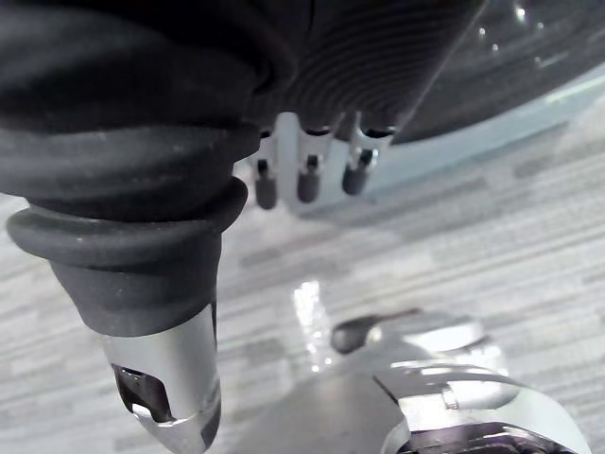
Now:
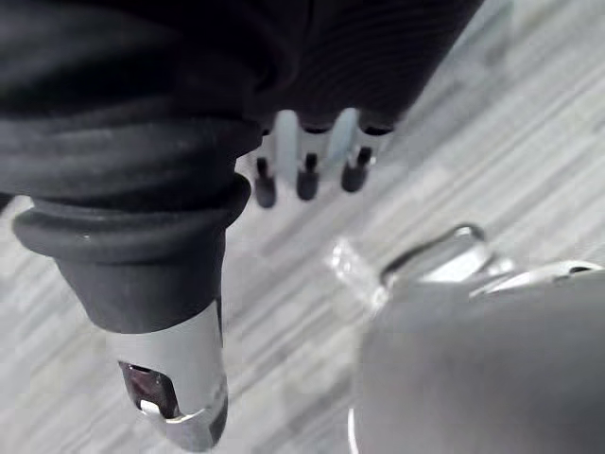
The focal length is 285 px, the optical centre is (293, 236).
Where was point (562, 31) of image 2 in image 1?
[603, 173]
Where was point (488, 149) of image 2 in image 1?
[480, 256]
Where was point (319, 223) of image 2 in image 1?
[299, 257]
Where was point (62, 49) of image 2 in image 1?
on the gripper
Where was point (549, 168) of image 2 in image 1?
[530, 298]
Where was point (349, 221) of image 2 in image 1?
[327, 267]
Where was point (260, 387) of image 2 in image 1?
hidden
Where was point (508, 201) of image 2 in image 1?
[477, 312]
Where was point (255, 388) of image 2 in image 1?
hidden
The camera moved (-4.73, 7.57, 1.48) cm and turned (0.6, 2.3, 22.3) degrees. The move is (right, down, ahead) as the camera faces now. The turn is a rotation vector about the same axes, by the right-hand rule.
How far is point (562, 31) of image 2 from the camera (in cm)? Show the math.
Same point in image 1: (603, 173)
Lens distortion: too large to triangulate
Depth by eye ≈ 54.7 cm
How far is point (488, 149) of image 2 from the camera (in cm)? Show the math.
Same point in image 1: (480, 256)
Lens distortion: small
Without the rotation = (480, 256) rotated by (-0.6, -2.3, -22.3) degrees = (459, 190)
Disparity in y = 190 - 149 = 41 px
Pixels from centre = 190 - 236 = -46 px
Depth = (focal length · move down - pixels from centre · move ahead) / disparity = (285 · 7.57 - (-46) · 1.48) / 41 = (2157.45 - (-68.08)) / 41 = 2225.53 / 41 = 54.3 cm
